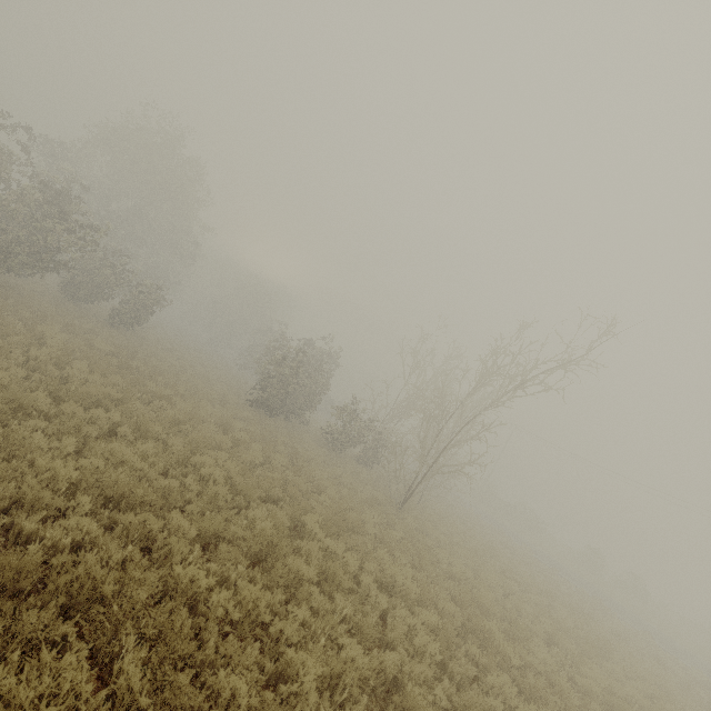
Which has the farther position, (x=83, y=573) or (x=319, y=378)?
(x=319, y=378)

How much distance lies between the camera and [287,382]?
21156 mm

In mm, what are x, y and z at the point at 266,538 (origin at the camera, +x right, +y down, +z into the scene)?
(-1835, 3749, 7293)

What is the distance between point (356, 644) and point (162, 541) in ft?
11.7

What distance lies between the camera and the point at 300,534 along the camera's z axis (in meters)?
9.61

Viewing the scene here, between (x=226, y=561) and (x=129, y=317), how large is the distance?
21.7m

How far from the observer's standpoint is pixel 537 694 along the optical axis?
291 inches

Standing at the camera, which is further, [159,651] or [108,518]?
[108,518]

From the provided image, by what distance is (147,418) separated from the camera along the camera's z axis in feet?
31.4

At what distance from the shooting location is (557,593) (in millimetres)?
17688

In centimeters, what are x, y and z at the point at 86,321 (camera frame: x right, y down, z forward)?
(-1532, -193, 2022)

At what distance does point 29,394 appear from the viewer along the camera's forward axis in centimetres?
739

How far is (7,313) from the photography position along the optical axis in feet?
44.3

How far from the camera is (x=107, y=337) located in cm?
1894

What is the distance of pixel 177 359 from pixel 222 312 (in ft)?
94.1

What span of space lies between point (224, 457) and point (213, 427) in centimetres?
305

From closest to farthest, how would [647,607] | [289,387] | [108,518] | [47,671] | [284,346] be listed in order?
[47,671]
[108,518]
[289,387]
[284,346]
[647,607]

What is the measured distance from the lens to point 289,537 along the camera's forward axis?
8938mm

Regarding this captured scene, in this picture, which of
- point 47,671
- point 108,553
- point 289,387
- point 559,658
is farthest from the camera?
point 289,387

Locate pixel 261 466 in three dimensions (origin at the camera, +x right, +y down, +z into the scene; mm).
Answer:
(-3534, 4161, 13383)

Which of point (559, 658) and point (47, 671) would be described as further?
point (559, 658)

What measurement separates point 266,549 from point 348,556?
2.37 m
